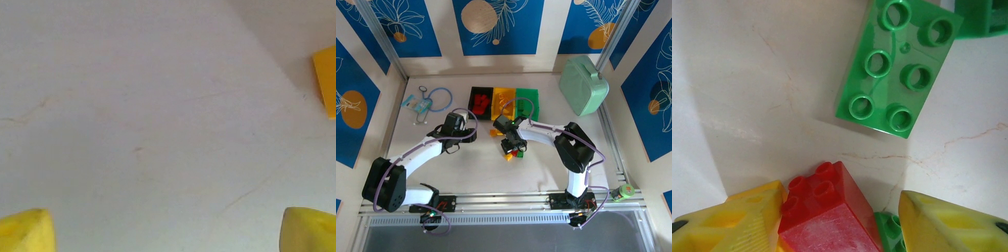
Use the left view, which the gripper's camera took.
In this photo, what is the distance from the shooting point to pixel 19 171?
0.156 m

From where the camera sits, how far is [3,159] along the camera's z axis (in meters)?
0.155

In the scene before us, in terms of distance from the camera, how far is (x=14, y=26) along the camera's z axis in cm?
15.8

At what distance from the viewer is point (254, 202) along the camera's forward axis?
0.179 meters

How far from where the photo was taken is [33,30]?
160 mm

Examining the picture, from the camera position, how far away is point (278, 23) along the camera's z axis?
18.7cm

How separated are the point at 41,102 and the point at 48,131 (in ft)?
0.040

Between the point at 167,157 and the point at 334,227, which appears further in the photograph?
the point at 167,157

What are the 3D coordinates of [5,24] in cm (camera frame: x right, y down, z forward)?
(-6.6, -4.1, 15.7)

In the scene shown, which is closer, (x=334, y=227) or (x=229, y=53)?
(x=334, y=227)

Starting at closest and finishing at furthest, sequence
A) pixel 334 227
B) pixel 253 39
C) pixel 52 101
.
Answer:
pixel 334 227 → pixel 52 101 → pixel 253 39

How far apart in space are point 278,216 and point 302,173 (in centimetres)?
2.2

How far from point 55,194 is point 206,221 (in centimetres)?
6.3

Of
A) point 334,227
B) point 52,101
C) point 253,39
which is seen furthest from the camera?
point 253,39

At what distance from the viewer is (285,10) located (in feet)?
0.618

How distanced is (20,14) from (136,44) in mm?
49

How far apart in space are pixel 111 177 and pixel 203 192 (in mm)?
40

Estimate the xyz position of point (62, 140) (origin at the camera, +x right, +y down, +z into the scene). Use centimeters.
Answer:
(-4.2, 0.5, 16.1)

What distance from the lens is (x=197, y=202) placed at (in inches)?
6.82

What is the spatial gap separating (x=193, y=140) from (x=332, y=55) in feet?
0.232

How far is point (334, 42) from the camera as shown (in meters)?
0.194

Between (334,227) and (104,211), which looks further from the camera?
(104,211)

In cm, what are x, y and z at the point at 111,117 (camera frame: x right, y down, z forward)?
(-2.3, -0.4, 16.6)
